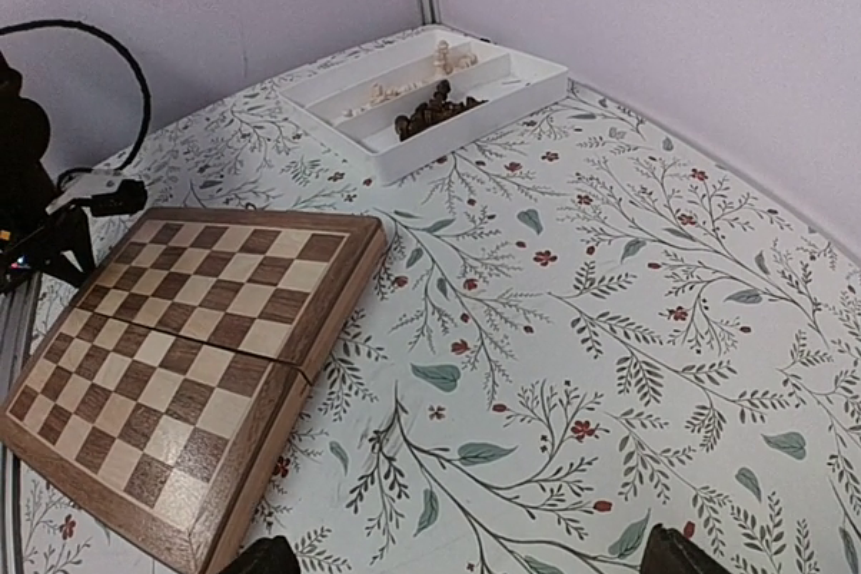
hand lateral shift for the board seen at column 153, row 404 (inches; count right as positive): -8.2
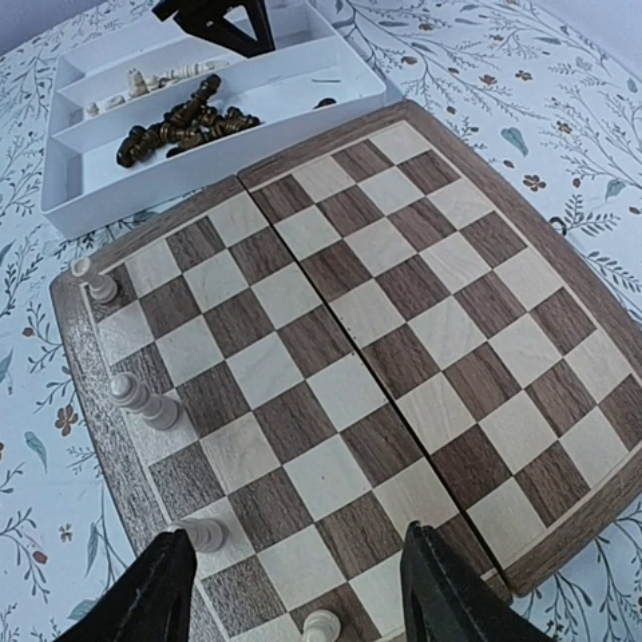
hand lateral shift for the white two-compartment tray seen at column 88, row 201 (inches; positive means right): -5.5
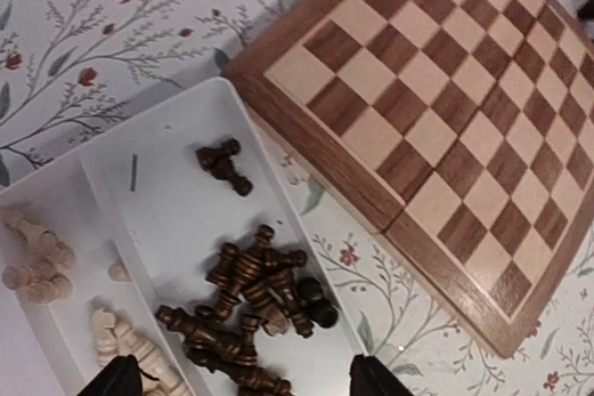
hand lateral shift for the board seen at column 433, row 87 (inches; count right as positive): 5.0
